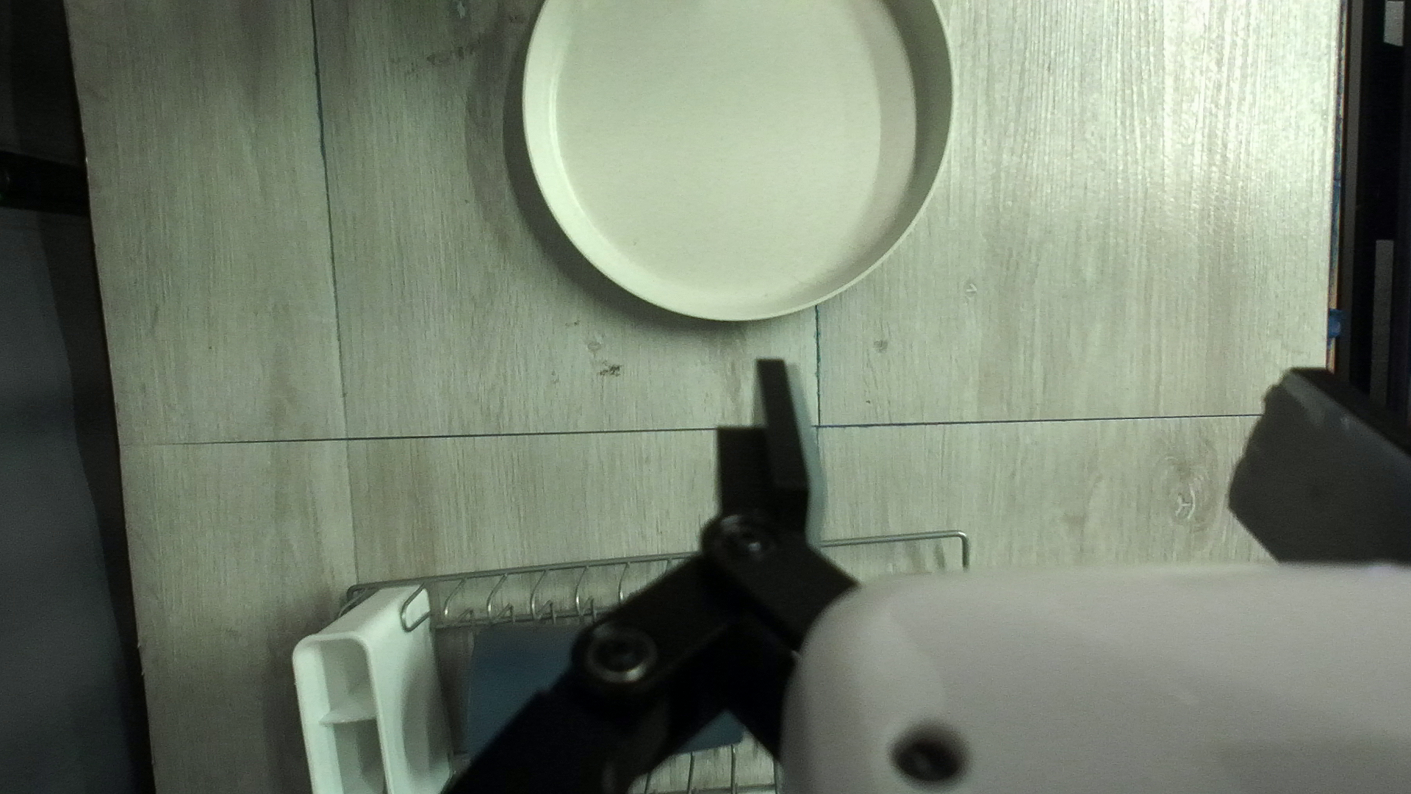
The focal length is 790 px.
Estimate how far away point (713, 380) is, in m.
0.50
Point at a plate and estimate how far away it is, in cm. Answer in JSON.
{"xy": [744, 148], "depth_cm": 48.0}
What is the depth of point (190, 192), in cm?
50.3
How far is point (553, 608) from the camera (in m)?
0.52
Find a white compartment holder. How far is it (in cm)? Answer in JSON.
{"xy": [404, 700], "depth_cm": 46.8}
